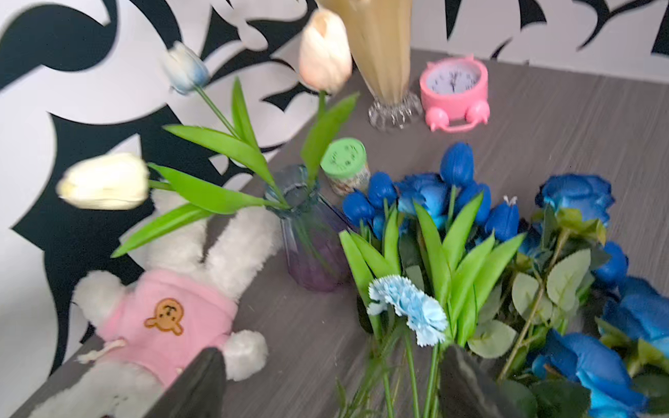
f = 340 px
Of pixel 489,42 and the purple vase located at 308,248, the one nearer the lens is the purple vase located at 308,248.
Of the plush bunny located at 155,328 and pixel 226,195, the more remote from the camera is the plush bunny located at 155,328.
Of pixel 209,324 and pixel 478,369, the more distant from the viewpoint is pixel 209,324.
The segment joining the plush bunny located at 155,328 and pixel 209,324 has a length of 5.4 cm.
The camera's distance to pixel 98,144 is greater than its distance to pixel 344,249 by 7.2 cm.
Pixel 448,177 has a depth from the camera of 34.9 cm.
